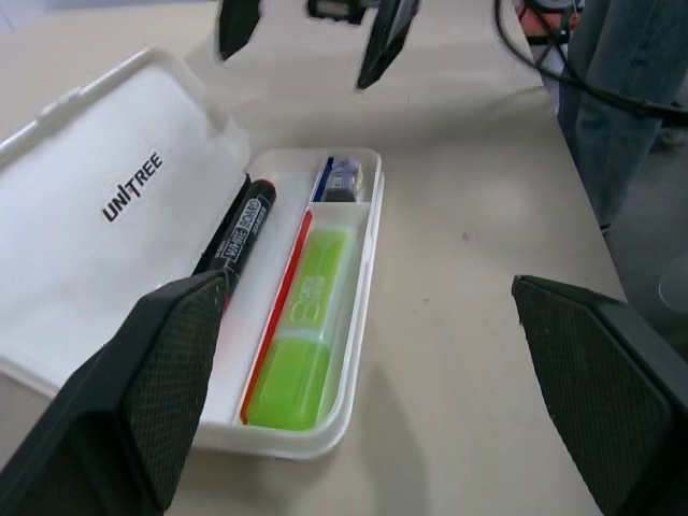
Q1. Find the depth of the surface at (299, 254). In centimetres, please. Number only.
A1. 22.1

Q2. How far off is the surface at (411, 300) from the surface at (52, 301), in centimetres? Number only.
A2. 14.9

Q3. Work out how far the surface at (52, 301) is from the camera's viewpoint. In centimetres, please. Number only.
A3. 15.8

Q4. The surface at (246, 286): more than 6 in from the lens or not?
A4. Yes

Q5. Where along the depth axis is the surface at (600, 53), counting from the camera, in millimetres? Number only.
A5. 819

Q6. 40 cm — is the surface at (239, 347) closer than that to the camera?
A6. Yes

